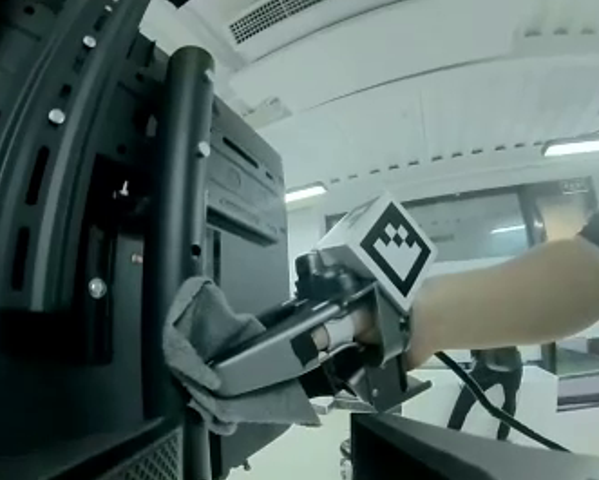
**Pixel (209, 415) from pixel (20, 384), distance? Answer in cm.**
15.6 centimeters.

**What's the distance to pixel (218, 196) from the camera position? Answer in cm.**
32.0 centimeters.

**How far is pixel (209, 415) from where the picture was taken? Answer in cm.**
15.2 centimeters.

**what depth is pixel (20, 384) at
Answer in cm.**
12.7 centimeters.

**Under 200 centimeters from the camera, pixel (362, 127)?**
No.

